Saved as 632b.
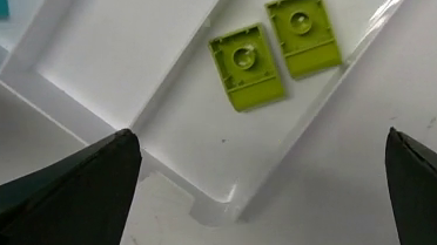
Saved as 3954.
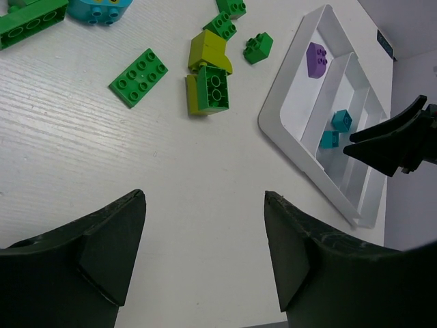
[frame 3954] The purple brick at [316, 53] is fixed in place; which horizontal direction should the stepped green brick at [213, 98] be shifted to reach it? right
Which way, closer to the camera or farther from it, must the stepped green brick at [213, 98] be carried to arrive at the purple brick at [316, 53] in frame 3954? farther
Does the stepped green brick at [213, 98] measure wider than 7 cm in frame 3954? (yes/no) No
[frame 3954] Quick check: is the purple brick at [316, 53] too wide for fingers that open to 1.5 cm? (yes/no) Yes
